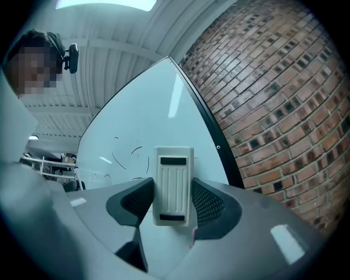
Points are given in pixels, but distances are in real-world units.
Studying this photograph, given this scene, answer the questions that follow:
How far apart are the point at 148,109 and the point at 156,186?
18.6 cm

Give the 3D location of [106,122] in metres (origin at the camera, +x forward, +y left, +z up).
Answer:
(0.312, 0.314, 0.074)

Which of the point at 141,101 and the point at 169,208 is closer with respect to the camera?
the point at 169,208

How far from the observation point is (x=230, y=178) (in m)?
0.101

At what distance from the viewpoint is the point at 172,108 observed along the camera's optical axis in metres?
0.180

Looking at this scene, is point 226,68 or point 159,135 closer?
point 159,135

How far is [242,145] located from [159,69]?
542 millimetres

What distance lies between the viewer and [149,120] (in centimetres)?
19.5

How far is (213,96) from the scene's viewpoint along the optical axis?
20.69 inches

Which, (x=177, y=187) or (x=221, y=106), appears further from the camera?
(x=221, y=106)

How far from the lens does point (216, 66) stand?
0.472 m

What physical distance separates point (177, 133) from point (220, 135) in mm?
75

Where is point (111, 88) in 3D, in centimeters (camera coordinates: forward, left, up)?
(119.0, 121.7, 96.2)

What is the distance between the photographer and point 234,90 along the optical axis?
39.4 centimetres

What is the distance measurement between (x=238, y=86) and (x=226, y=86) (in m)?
0.083

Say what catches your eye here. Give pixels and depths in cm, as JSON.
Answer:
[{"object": "eraser", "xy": [173, 185], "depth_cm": 9.1}]

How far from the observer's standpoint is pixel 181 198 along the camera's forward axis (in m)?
0.086

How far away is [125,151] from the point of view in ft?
0.643
